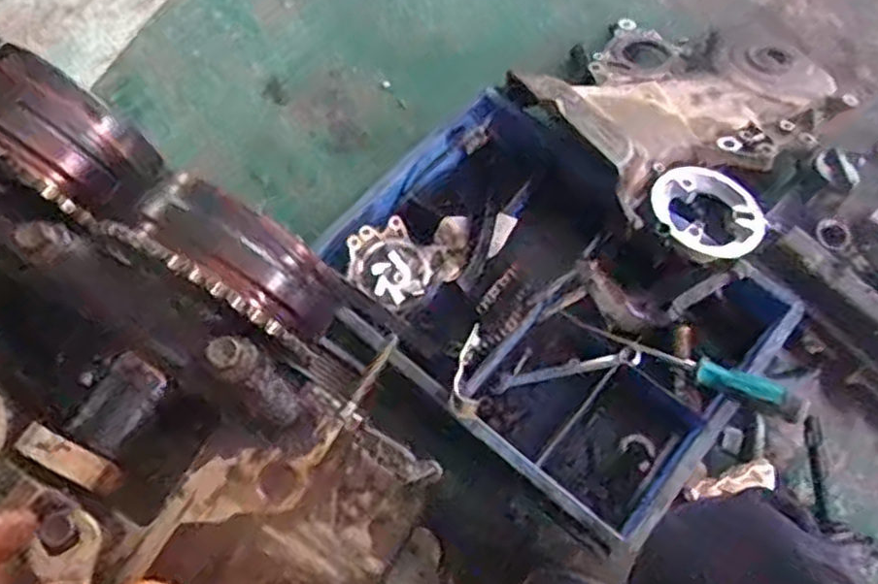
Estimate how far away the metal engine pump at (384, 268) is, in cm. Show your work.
Edge pixels: (361, 227), (411, 307)
Physical size ~ 10.1 cm
Size in pixels = sqrt((411 - 361)**2 + (307 - 227)**2) = 94 px
Focal length ~ 760 px
Depth = focal length * physical size / size in pixels = 760 * 10.1 / 94 = 81.7 cm
